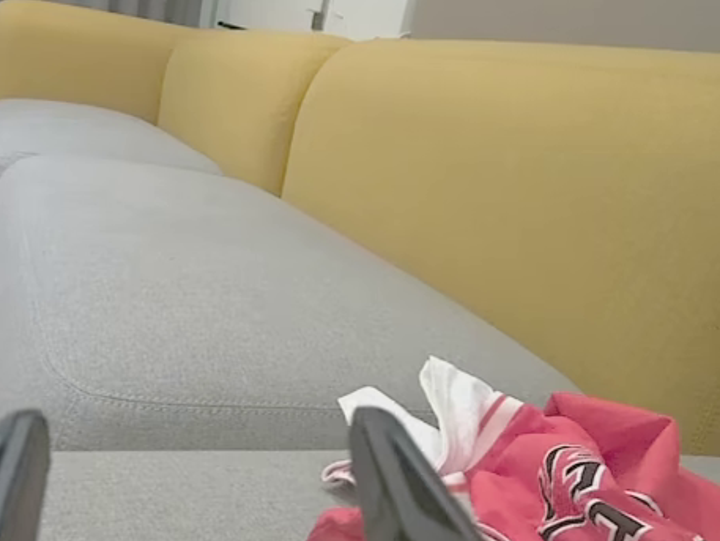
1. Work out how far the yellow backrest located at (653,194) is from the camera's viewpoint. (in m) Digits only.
0.859
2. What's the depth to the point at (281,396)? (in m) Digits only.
0.614
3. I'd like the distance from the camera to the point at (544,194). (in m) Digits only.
0.991
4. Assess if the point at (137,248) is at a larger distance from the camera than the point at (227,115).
no
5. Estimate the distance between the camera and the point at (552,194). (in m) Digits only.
0.982
